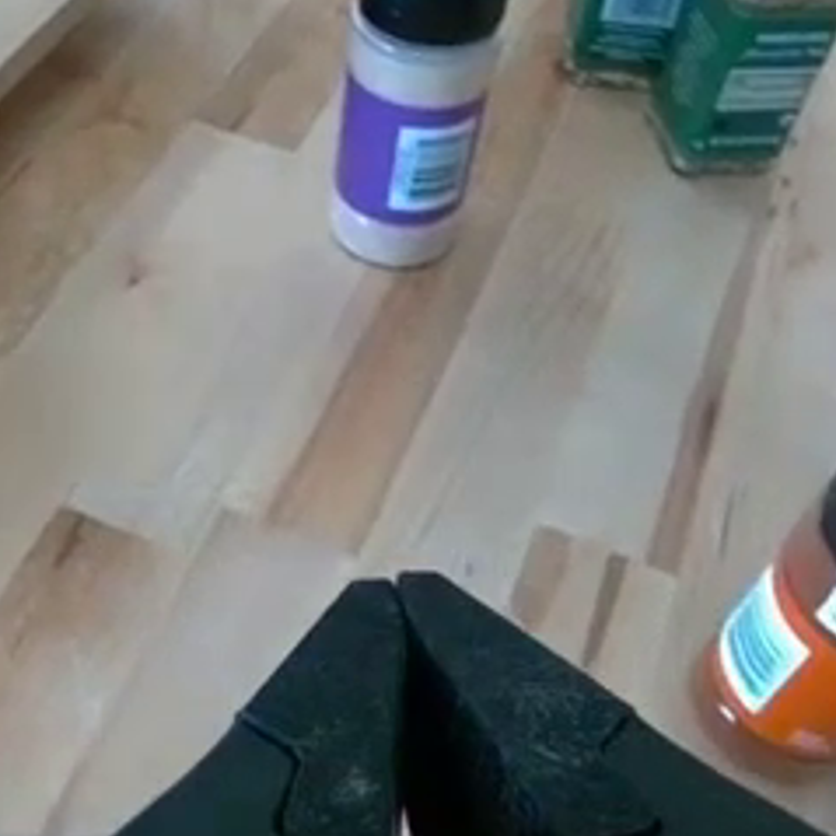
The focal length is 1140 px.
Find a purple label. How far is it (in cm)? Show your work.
Pixel: (404, 145)
Edge pixels: (339, 143), (466, 166)
Apparent span = √((466 - 339)² + (166 - 143)²) = 129 px
Physical span ≈ 4.3 cm
Distance from the camera = focal length × physical span / apparent span = 1140 × 4.3 / 129 = 38.0 cm
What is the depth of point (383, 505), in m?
0.344
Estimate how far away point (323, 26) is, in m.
0.497
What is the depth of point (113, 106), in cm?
45.5
